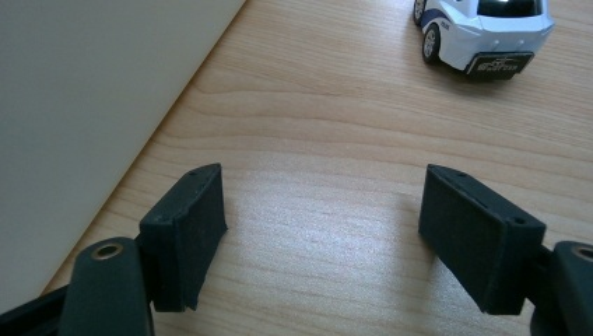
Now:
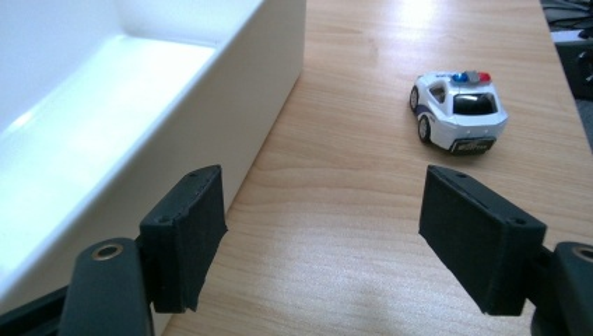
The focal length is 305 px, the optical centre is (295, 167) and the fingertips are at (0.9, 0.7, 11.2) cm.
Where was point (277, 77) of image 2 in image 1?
out of view
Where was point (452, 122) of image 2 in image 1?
[475, 26]
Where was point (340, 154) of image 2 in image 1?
[314, 75]
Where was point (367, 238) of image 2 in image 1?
[342, 188]
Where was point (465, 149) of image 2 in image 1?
[486, 69]
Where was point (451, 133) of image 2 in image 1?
[471, 44]
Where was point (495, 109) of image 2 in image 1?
[539, 11]
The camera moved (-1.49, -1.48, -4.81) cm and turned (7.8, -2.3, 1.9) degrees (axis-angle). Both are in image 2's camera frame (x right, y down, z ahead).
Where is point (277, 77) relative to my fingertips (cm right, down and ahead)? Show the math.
In image 1: out of view, so can't triangulate
Depth ≈ 18.6 cm
Right of the camera = (x − centre x) × depth / focal length = (277 − 295) × 18.6 / 305 = -1.1 cm
Down from the camera = (y − centre y) × depth / focal length = (77 − 167) × 18.6 / 305 = -5.5 cm
Offset = (right, down, depth) − fingertips = (-1.1, -5.5, 18.6) − (0.9, 0.7, 11.2) = (-2.0, -6.2, 7.4) cm
Would closing now pinch that exact spot? no
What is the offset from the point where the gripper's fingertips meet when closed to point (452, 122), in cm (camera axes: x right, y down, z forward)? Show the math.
In image 1: (475, 26)
Lens distortion: small
Corrected for the turn = (475, 26) rotated by (-7.8, 2.3, -1.9) degrees = (478, 65)
Disparity in y = 65 − 122 = -57 px
Pixels from centre = 65 − 167 = -102 px
Depth = (focal length × move down − pixels from centre × move ahead) / disparity = (305 × (-1.48) − (-102) × (-4.81)) / (-57) = (-451.4 − 490.62) / (-57) = -942.02 / (-57) = 16.5 cm
Right of the camera = (x − centre x) × depth / focal length = (452 − 295) × 16.5 / 305 = 8.5 cm
Down from the camera = (y − centre y) × depth / focal length = (122 − 167) × 16.5 / 305 = -2.4 cm
Offset = (right, down, depth) − fingertips = (8.5, -2.4, 16.5) − (0.9, 0.7, 11.2) = (7.6, -3.1, 5.3) cm
Would closing now pinch that exact spot? no
